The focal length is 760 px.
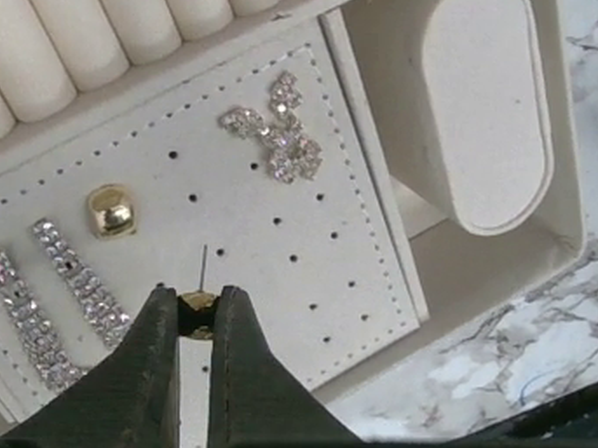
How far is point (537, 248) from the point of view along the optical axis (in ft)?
0.748

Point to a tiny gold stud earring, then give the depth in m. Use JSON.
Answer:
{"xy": [197, 300], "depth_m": 0.135}

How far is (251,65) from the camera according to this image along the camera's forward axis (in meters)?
0.167

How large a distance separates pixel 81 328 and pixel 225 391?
0.091m

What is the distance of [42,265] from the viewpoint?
6.43 inches

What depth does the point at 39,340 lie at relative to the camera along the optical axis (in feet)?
0.552

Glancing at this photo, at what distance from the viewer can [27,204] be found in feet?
0.516

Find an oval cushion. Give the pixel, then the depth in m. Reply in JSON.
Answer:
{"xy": [469, 96], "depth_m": 0.183}

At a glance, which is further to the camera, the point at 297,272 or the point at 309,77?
the point at 297,272

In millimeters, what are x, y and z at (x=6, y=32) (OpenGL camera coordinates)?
(-59, 39, -146)

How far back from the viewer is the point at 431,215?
23.7 cm

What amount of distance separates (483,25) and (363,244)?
6.2 centimetres

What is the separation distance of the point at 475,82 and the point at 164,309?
0.097 metres

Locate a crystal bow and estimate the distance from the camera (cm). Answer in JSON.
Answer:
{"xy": [278, 128], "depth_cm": 17.5}

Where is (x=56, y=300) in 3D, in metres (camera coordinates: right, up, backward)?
(-0.055, -0.017, -0.168)

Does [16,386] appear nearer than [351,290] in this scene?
Yes

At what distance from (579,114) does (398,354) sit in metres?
0.161

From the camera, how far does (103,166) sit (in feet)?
0.530

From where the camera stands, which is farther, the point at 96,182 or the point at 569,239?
the point at 569,239

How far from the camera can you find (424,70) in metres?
0.173
